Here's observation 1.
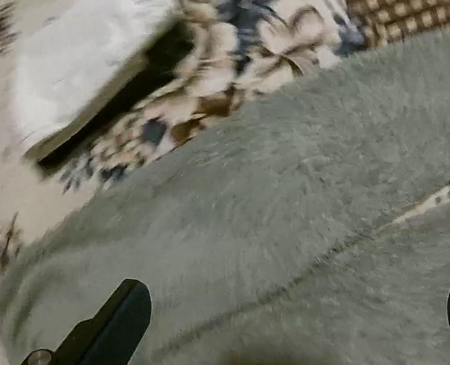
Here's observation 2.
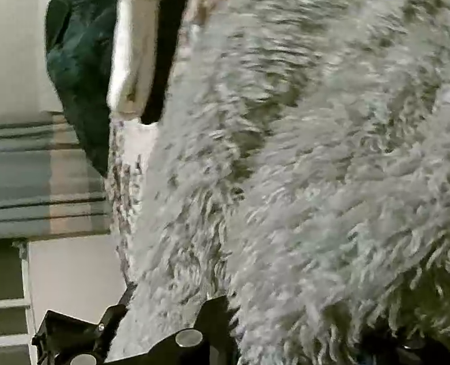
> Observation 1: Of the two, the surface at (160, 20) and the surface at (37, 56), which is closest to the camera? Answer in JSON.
{"result": "surface at (160, 20)"}
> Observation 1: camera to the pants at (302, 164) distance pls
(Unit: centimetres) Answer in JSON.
{"result_cm": 37.7}
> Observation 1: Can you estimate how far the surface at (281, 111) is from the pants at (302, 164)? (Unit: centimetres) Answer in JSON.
{"result_cm": 6.6}
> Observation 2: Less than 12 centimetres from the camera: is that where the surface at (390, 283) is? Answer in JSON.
{"result": true}
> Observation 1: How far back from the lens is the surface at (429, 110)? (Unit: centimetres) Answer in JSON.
{"result_cm": 34.3}
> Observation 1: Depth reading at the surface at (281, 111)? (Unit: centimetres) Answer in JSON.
{"result_cm": 39.5}
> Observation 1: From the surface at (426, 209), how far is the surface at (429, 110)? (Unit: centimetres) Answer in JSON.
{"result_cm": 11.1}
